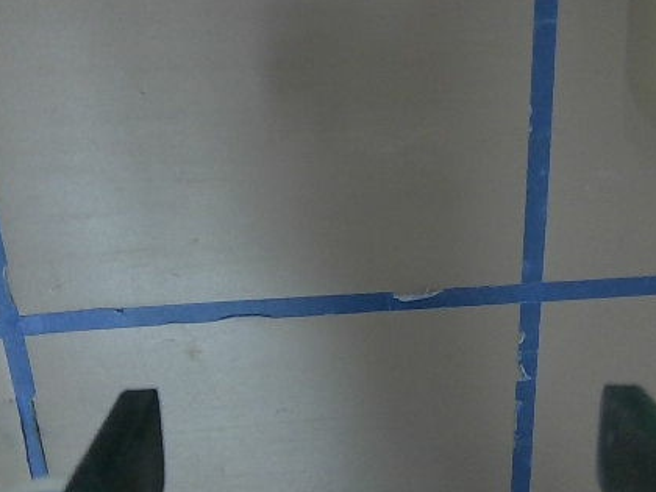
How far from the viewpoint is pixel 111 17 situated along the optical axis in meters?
0.292

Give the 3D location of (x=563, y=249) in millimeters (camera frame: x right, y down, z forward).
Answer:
(107, 1, 335)

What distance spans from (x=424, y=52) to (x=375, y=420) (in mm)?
177

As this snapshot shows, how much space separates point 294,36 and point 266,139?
0.146ft

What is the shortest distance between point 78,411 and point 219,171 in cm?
13.8

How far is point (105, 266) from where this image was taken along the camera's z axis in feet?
1.076

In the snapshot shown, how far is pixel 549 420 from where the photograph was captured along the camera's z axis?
36.5 cm

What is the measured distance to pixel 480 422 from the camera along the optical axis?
36.4 cm

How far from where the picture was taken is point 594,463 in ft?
1.231

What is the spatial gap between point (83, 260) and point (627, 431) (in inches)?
10.05

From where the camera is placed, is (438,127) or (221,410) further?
(221,410)

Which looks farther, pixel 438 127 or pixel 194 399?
pixel 194 399

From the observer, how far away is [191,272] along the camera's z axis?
1.084ft

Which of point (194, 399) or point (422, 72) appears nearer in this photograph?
point (422, 72)

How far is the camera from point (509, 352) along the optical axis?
1.153ft

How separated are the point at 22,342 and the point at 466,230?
0.690 ft

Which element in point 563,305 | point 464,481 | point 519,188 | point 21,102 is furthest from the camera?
point 464,481

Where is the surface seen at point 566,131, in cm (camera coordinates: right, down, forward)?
(10.3, -4.9, 31.6)

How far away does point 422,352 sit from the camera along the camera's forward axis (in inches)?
13.75

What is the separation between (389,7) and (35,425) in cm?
25.5

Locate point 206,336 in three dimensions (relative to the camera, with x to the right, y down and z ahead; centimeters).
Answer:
(-5.6, 4.2, 34.1)

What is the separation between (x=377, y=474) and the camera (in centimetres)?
37.1

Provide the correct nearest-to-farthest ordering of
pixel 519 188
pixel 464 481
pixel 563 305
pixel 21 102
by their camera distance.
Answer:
pixel 21 102 < pixel 519 188 < pixel 563 305 < pixel 464 481
